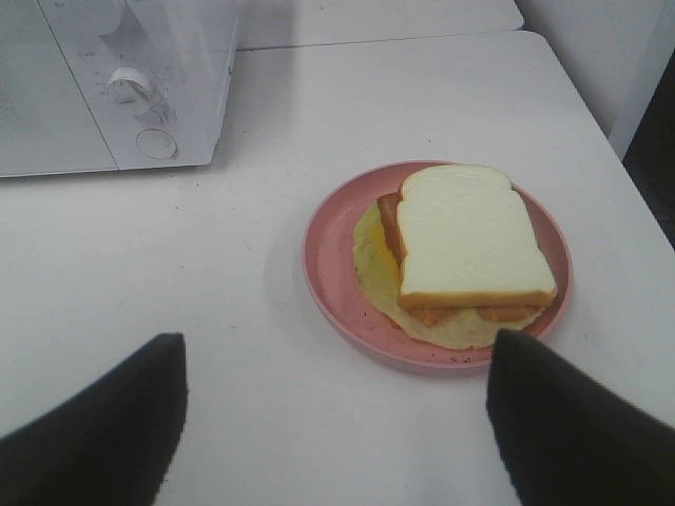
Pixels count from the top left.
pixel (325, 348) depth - 39.8 cm
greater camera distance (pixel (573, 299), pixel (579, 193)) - pixel (579, 193)
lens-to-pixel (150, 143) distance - 50.2 cm
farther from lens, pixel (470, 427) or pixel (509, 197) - pixel (509, 197)
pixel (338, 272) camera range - 44.1 cm
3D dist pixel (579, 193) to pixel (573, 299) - 12.5 cm
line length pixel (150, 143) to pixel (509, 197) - 33.0 cm
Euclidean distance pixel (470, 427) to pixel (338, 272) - 15.8 cm
